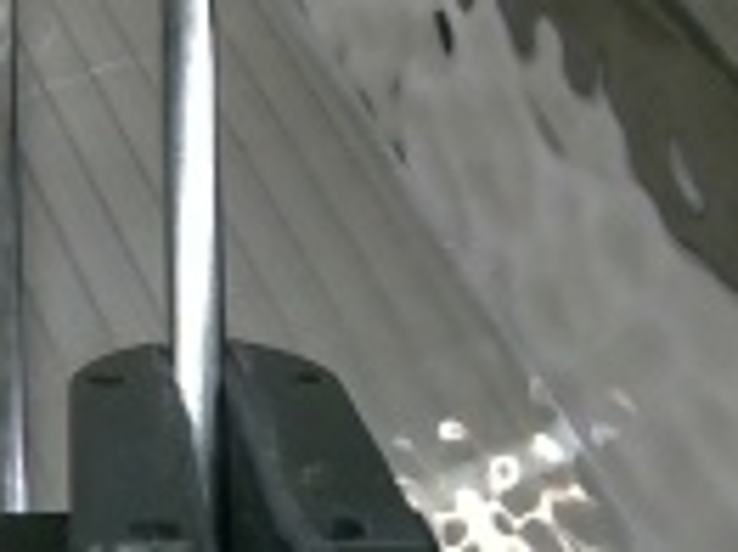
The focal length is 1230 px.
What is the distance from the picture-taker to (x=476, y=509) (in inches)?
8.40

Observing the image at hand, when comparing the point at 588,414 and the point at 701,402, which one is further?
the point at 588,414

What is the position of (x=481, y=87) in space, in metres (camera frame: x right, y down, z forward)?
(0.018, -0.032, 0.220)

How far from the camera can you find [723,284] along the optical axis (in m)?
0.186

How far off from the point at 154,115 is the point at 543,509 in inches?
4.13

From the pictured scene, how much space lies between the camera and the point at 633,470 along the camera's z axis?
0.214 metres

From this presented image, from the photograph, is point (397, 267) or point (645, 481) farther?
point (397, 267)

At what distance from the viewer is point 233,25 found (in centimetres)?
26.1

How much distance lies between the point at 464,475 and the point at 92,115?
0.326ft

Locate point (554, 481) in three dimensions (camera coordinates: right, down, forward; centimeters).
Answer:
(3.1, 3.6, 22.0)

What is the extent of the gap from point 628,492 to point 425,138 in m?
0.074

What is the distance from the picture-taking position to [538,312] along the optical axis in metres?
0.224

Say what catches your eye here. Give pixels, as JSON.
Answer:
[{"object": "thin metal rod", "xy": [188, 25]}]

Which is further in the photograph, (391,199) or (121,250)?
(391,199)

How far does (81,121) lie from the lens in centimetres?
23.8

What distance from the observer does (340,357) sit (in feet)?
0.732

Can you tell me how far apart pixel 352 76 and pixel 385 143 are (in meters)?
0.017

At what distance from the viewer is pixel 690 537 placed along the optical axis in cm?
20.7
